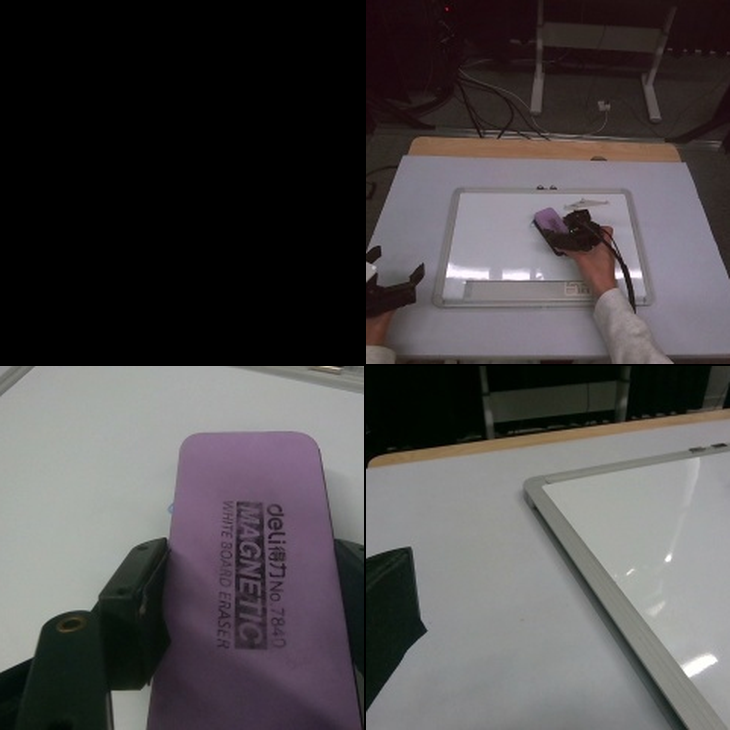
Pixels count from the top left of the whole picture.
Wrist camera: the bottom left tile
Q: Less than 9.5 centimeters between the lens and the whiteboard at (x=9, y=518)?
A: no
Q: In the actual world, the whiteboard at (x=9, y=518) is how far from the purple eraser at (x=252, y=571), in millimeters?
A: 150 millimeters
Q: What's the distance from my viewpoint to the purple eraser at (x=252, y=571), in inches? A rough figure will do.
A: 3 inches
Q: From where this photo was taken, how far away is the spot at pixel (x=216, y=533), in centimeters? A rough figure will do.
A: 9 centimeters
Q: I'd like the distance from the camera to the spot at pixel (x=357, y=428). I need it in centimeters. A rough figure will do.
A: 14 centimeters
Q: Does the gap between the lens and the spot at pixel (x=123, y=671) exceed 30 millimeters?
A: yes
